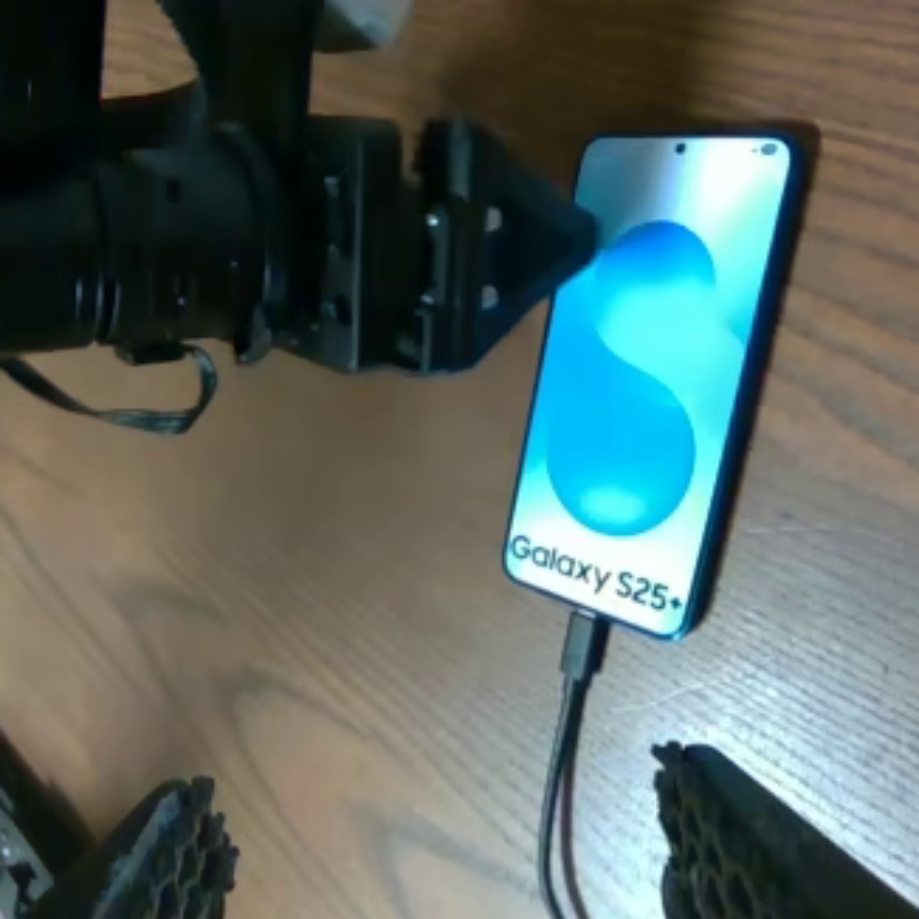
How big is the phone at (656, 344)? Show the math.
Actual span ≈ 15.5 cm
Endpoints: (602, 612), (699, 137)
Apparent span = √((699 - 602)² + (612 - 137)²) = 485 px
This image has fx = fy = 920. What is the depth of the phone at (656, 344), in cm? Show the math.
Distance from the camera = focal length · actual span / apparent span = 920 · 15.5 / 485 = 29.4 cm
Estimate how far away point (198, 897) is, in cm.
9.8
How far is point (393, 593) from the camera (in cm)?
38.0
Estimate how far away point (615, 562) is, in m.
0.31
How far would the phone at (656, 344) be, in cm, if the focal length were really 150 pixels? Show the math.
Distance from the camera = focal length · actual span / apparent span = 150 · 15.5 / 485 = 4.8 cm
